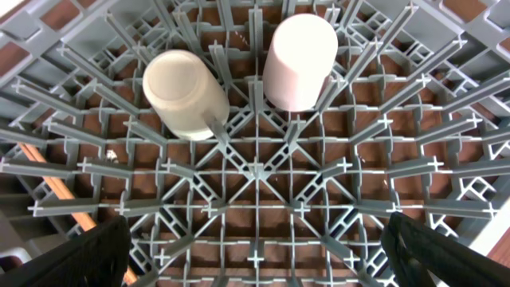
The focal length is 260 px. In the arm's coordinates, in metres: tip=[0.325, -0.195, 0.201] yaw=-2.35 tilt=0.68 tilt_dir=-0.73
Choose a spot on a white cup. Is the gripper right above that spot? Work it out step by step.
White cup: at (183, 91)
Going straight down, the gripper lands at: (260, 217)
Error right in the picture ≈ -0.063 m
Error up in the picture ≈ 0.105 m
Picture right, in the arm's axes = (cos(yaw), sin(yaw)) = (cos(-2.35), sin(-2.35)) = (-0.703, -0.711)
Picture up, in the arm's axes = (-sin(yaw), cos(yaw)) = (0.711, -0.703)
Move = error right × picture right + error up × picture up = -0.063 × (-0.703, -0.711) + 0.105 × (0.711, -0.703) = (0.119, -0.029) m
Goal = tip + move = (0.325, -0.195) + (0.119, -0.029) = (0.444, -0.224) m
Length of the move = √(0.119² + (-0.029)²) = 0.122 m
Lined up (within 0.02 m)? 0.122 ≥ 0.02, so no
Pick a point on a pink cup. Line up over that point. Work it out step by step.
Pink cup: at (301, 55)
Going straight down, the gripper lands at: (260, 217)
Error right in the picture ≈ 0.037 m
Error up in the picture ≈ 0.136 m
Picture right, in the arm's axes = (cos(yaw), sin(yaw)) = (cos(-2.35), sin(-2.35)) = (-0.703, -0.711)
Picture up, in the arm's axes = (-sin(yaw), cos(yaw)) = (0.711, -0.703)
Move = error right × picture right + error up × picture up = 0.037 × (-0.703, -0.711) + 0.136 × (0.711, -0.703) = (0.071, -0.122) m
Goal = tip + move = (0.325, -0.195) + (0.071, -0.122) = (0.396, -0.317) m
Length of the move = √(0.071² + (-0.122)²) = 0.141 m
Already lined up (within 0.02 m)? 0.141 ≥ 0.02, so no
